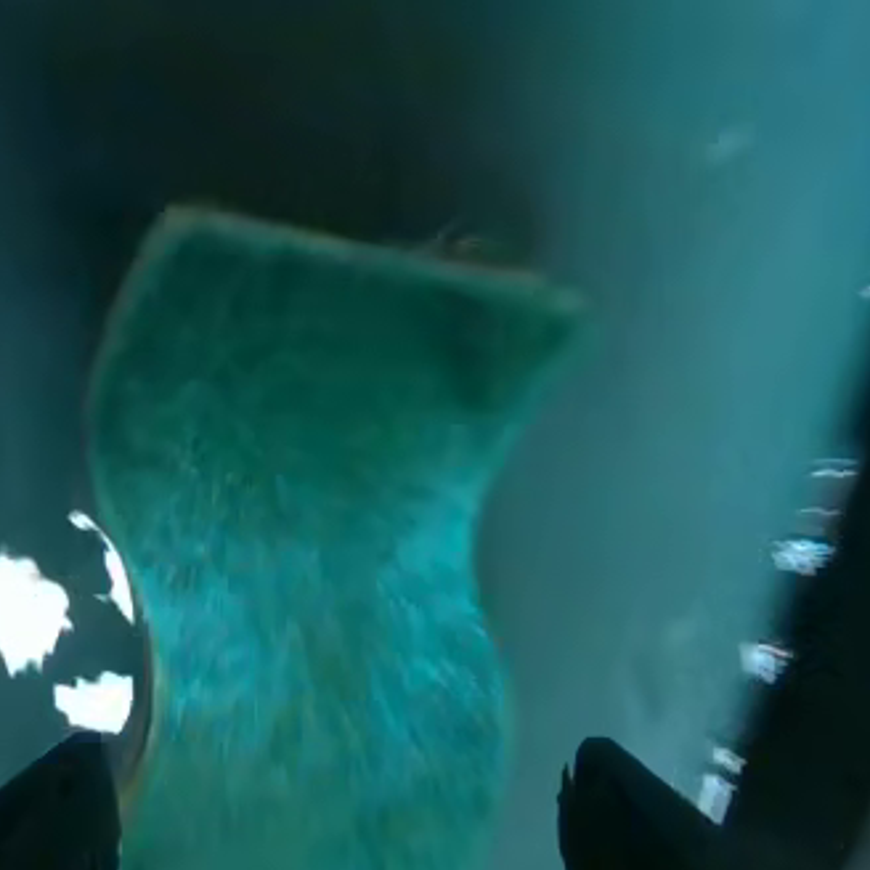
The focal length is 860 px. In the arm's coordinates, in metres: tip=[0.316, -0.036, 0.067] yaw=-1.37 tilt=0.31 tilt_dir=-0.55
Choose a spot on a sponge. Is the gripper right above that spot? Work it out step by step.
Sponge: pixel (311, 584)
Where the gripper would land: (277, 628)
Gap right in the image ≈ 0.006 m
Gap up in the image ≈ 0.007 m
Image right, in the arm's axes = (cos(yaw), sin(yaw)) = (cos(-1.37), sin(-1.37)) = (0.199, -0.980)
Image up, in the arm's axes = (-sin(yaw), cos(yaw)) = (0.980, 0.199)
Move = gap right · image right + gap up · image up = 0.006 · (0.199, -0.980) + 0.007 · (0.980, 0.199) = (0.008, -0.004) m
Target = tip + move = (0.316, -0.036) + (0.008, -0.004) = (0.324, -0.040) m
Distance to move = √(0.008² + (-0.004)²) = 0.009 m
Lined up (within 0.02 m)? 0.009 < 0.02, so yes
